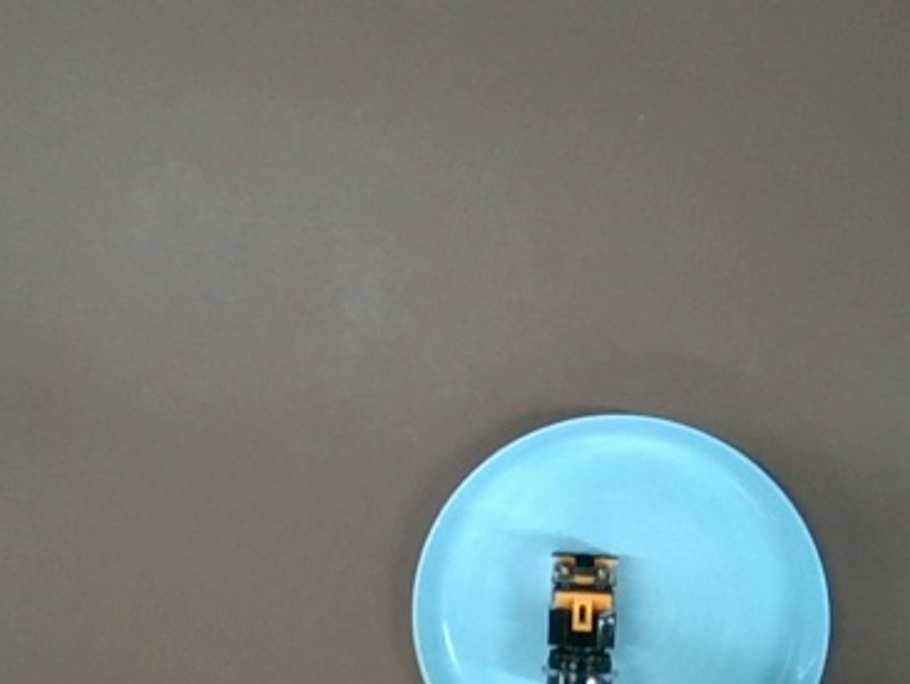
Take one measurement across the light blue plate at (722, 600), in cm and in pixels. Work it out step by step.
Real size: about 18.4 cm
Edges: (422, 666), (819, 561)
Size in the image = sqrt((819 - 422)^2 + (666 - 561)^2) = 411 px
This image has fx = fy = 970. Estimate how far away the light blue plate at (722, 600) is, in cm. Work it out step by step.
Depth = focal length * real size / size in the image = 970 * 18.4 / 411 = 43.4 cm
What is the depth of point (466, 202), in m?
0.45
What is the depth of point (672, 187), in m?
0.43
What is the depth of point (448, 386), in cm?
45.7
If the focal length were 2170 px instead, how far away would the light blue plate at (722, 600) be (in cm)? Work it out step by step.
Depth = focal length * real size / size in the image = 2170 * 18.4 / 411 = 97.1 cm
